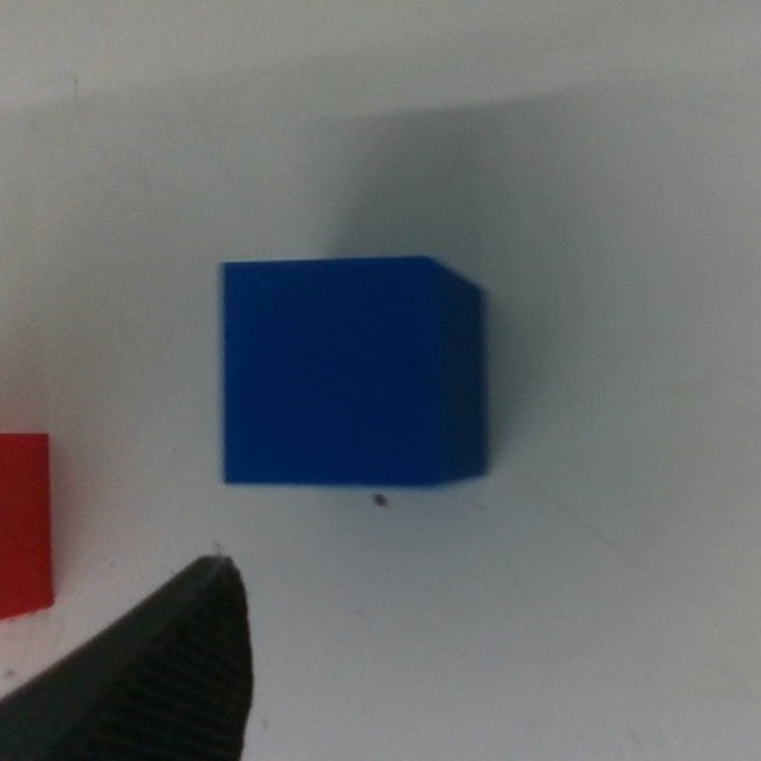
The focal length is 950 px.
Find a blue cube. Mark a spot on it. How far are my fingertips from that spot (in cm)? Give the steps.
Where the fingertips would meet: pixel (529, 643), depth ≈ 11.9 cm
Blue cube: pixel (354, 370), depth ≈ 20.5 cm
Ahead = object depth - fingertip depth = 20.5 - 11.9 = 8.6 cm
Right of the fingertips ≈ -3.2 cm
Down from the fingertips ≈ -3.5 cm
Straight-line distance = sqrt(ahead^2 + right^2 + down^2) = sqrt(8.6^2 + (-3.2)^2 + (-3.5)^2) = 9.8 cm
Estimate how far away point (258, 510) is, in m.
0.26
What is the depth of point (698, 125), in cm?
24.5
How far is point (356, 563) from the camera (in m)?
0.25
